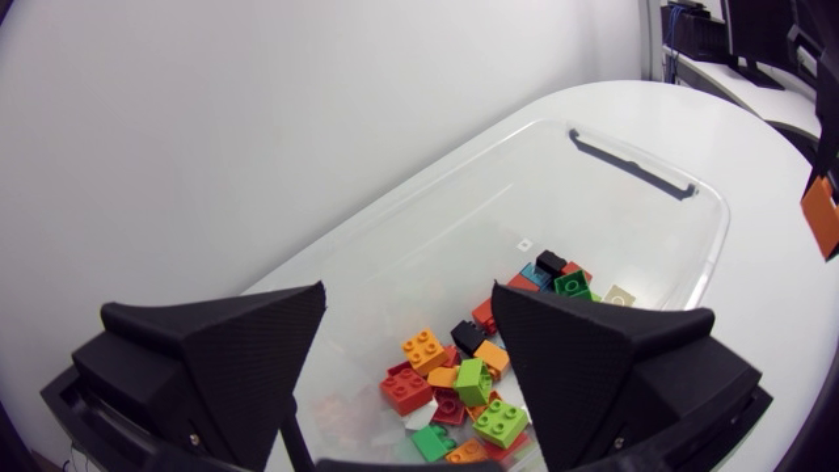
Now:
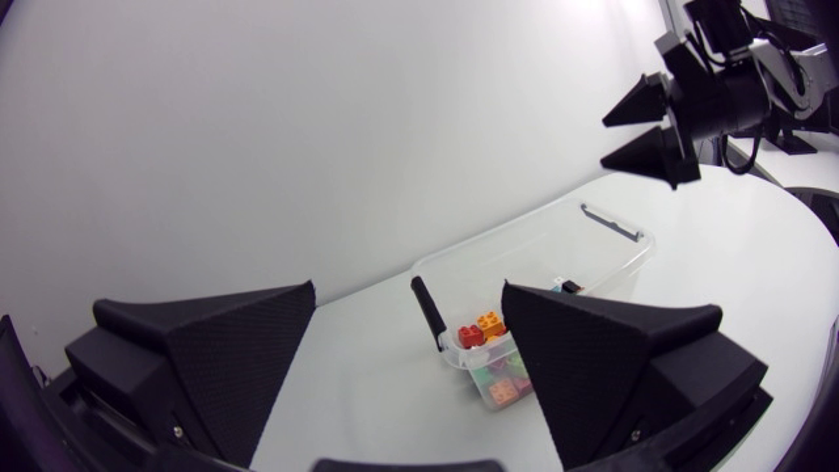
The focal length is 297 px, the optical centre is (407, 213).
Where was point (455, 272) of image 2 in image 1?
[352, 280]
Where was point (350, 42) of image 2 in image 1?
out of view
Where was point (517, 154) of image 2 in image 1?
[441, 67]
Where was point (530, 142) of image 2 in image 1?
[458, 51]
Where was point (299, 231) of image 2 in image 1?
[158, 225]
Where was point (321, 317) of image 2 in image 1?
hidden
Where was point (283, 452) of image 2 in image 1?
out of view
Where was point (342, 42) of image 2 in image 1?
out of view
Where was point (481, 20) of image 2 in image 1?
out of view
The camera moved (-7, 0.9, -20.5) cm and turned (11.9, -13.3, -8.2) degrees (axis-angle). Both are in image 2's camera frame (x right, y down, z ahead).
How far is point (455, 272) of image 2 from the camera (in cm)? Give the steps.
Match in image 1: (352, 280)
Lens distortion: small
Without the rotation = (352, 280) rotated by (-11.9, 13.3, 8.2) degrees = (406, 343)
Parallax in y = 343 - 272 = 71 px
Pixels from centre = 343 - 213 = 130 px
Depth = (focal length × move down - pixels from centre × move ahead) / parallax = (297 × 0.9 - 130 × (-20.5)) / 71 = (267.3 - (-2665)) / 71 = 2932.3 / 71 = 41.3 cm
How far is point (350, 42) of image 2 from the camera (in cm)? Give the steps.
Match in image 1: out of view, so can't triangulate
Depth by eye ≈ 53.4 cm
